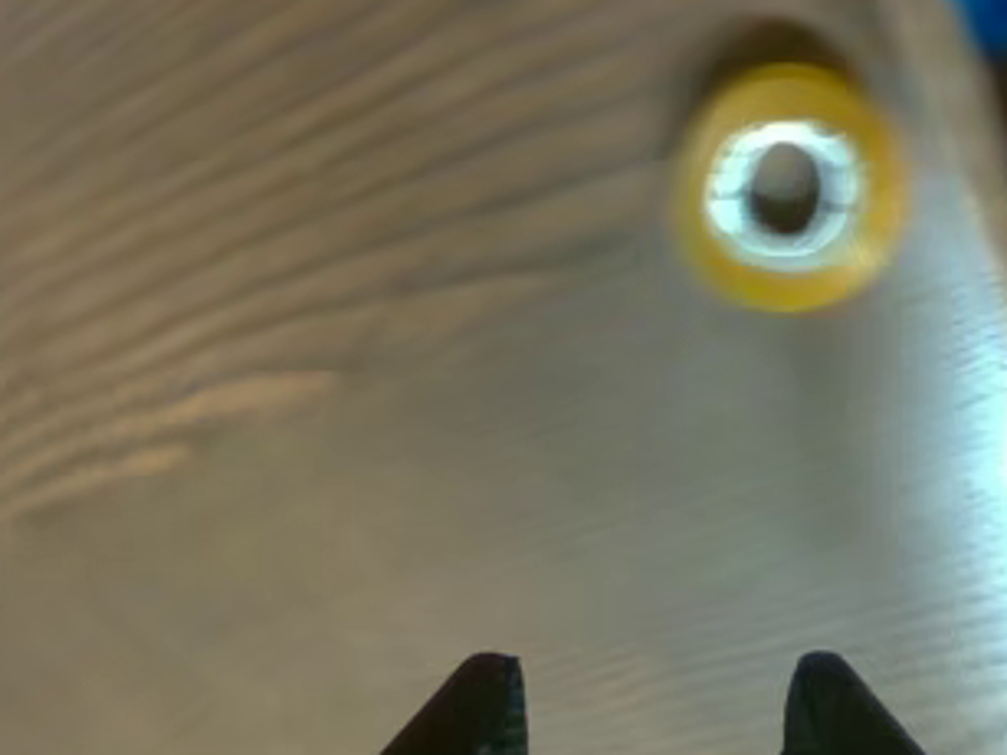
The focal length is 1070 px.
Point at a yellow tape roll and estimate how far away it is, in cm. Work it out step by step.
Pixel: (785, 247)
Edge pixels: (788, 64), (788, 310)
Size in the image = 310 − 64 = 246 px
True size ≈ 5.8 cm
Depth = focal length × true size ÷ size in the image = 1070 × 5.8 ÷ 246 = 25.2 cm
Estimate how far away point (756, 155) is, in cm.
25.8
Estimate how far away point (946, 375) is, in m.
0.279
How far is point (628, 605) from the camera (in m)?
0.327
